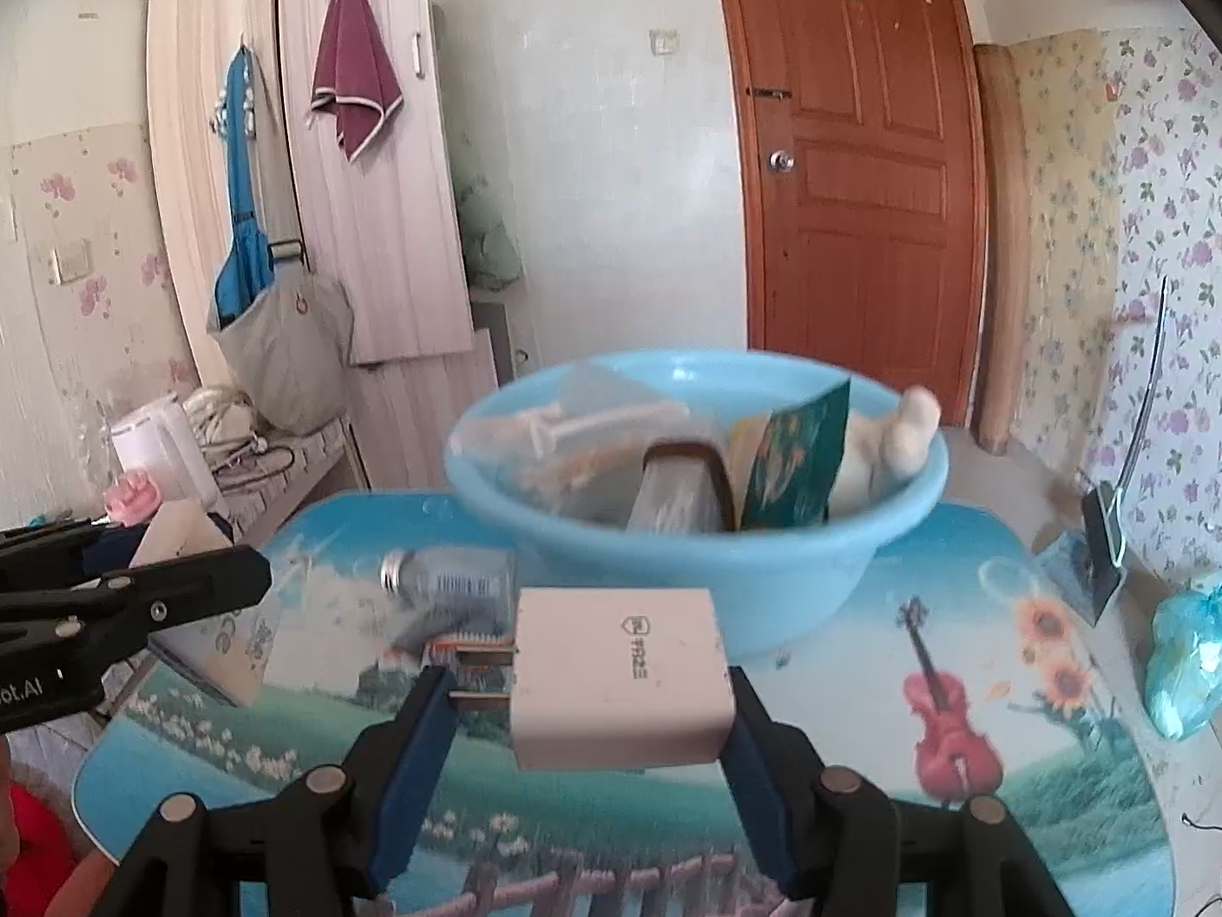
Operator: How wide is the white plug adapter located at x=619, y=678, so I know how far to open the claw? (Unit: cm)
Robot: Somewhere near 4.3 cm.
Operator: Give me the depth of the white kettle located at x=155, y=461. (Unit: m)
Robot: Somewhere near 0.552 m.
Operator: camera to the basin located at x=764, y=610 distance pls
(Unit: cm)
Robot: Estimated at 20.7 cm.
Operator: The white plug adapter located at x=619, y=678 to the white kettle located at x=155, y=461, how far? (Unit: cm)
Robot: About 75.5 cm, straight-line.
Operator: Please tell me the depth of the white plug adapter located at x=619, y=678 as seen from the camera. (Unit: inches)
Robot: 4.0 in or so.
